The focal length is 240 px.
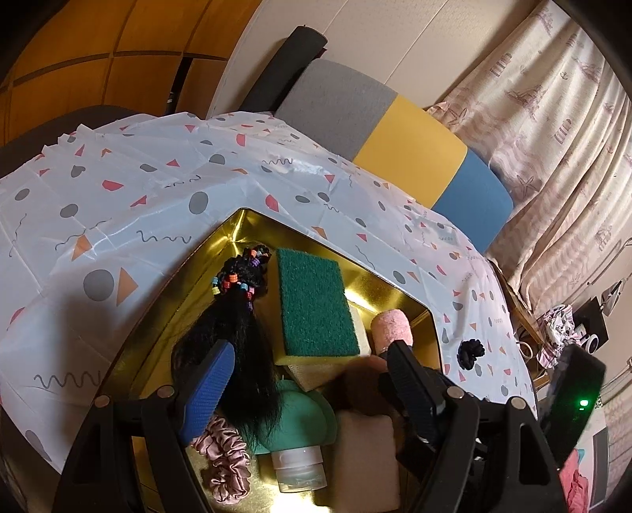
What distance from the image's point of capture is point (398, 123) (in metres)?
0.773

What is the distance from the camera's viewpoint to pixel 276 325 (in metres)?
0.187

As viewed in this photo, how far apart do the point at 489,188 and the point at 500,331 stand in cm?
67.3

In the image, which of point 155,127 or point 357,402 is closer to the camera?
point 357,402

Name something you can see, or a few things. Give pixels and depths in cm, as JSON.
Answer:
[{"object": "green bottle", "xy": [296, 434], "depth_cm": 14.2}, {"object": "pink scrunchie", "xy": [225, 462], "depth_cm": 11.6}]

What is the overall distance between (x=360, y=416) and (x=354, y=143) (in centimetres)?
92.6

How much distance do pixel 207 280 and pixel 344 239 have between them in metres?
0.252

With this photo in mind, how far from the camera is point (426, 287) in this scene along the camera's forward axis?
1.502ft

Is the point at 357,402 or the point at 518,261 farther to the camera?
the point at 518,261

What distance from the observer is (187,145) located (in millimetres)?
375

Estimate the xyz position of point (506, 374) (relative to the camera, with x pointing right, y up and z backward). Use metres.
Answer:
(0.503, -0.254, -0.432)

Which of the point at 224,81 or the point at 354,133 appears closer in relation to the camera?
the point at 354,133

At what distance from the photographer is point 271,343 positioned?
18.5 centimetres

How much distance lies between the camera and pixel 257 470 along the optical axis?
136 millimetres

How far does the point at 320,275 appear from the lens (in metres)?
0.227

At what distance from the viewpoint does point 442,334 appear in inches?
14.84

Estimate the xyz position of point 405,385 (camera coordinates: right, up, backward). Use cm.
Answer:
(4.0, -4.6, -8.9)

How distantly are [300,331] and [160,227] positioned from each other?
0.203m
